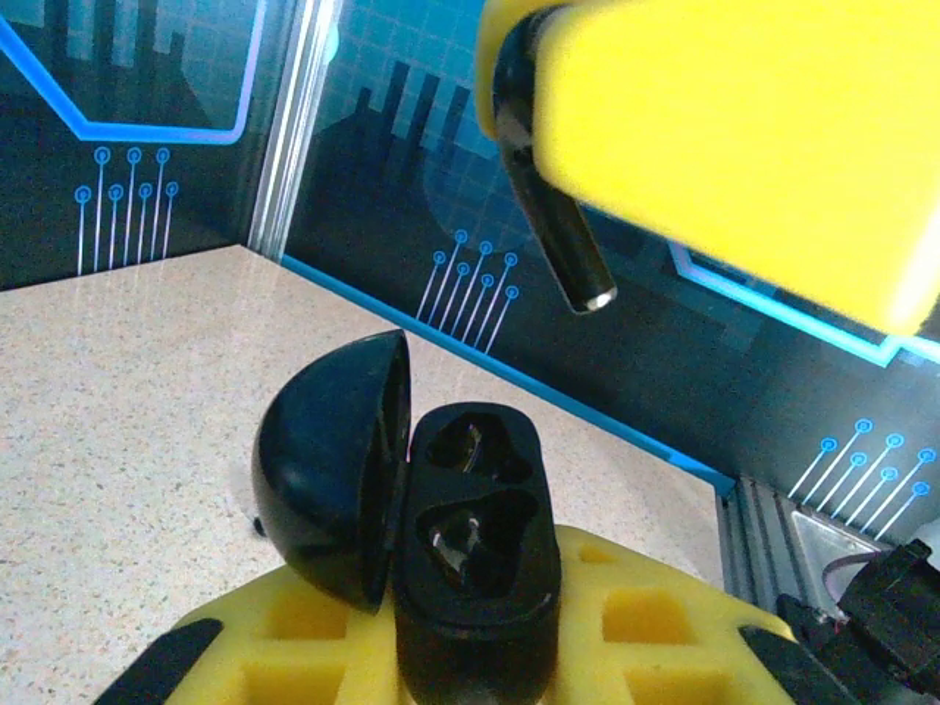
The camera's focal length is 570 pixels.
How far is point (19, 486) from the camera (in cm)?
35.6
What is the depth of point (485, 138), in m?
0.706
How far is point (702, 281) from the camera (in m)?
0.672
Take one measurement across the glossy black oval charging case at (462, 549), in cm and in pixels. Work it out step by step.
Actual size: about 4.5 cm
Opposite edges: (298, 373), (556, 649)
Size in pixels = sqrt((556 - 298)^2 + (649 - 373)^2) = 378 px
